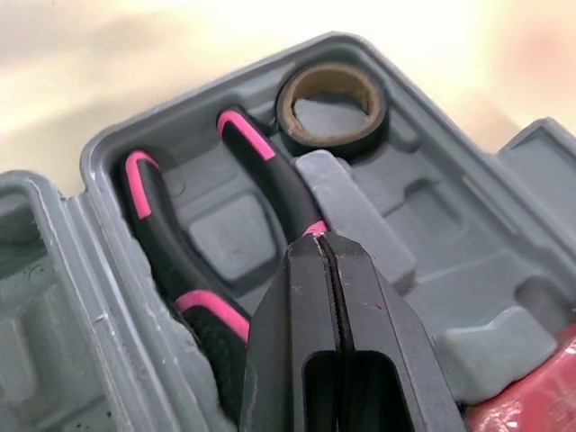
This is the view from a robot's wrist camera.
Is the spot at pixel (340, 69) in front of the pliers at (267, 171), as seen from the camera?
a) Yes b) No
-> b)
Estimate the real-world distance between the spot at pixel (287, 229) and the pliers at (267, 171).
a) 4.2 cm b) 2.1 cm
-> b)
The spot at pixel (13, 348) is how far from the camera?
a) 10.1 cm b) 5.0 cm
-> a)
Tell which is farther away: the spot at pixel (314, 59) or the spot at pixel (287, 229).
a) the spot at pixel (287, 229) b) the spot at pixel (314, 59)
-> b)
Depth check: is the spot at pixel (409, 334) in front of the spot at pixel (415, 207) from the camera's point of view?
a) Yes b) No
-> a)
how far away is the spot at pixel (110, 64) from the camera in this shot
a) 30.2 cm b) 15.9 cm c) 57.4 cm
-> b)
What's the 3D distance the spot at pixel (314, 59) to the spot at pixel (340, 69)? Answer in cm.
-> 1.1 cm
Estimate, in the real 3D scene, the distance from the spot at pixel (110, 64) to the spot at pixel (415, 207).
a) 14.7 cm b) 8.2 cm c) 26.3 cm d) 4.6 cm
-> a)
